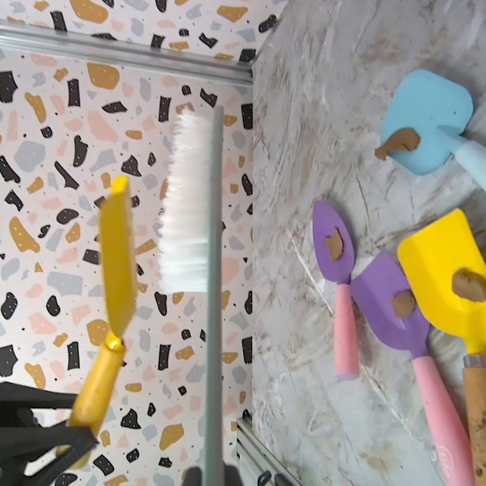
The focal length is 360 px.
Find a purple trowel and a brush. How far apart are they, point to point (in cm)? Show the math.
Purple trowel: pixel (328, 225), depth ≈ 45.6 cm
Brush: pixel (178, 230), depth ≈ 11.8 cm
Difference in the image plane ≈ 16.6 cm
Depth difference = 45.6 - 11.8 = 33.8 cm
Straight-line distance = √(difference in the image plane² + depth difference²) = √(16.6² + 33.8²) = 37.7 cm
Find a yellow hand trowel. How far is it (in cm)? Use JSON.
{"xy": [439, 250], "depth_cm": 29.6}
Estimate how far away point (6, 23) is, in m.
0.671
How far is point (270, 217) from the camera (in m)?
0.647
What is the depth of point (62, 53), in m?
0.714
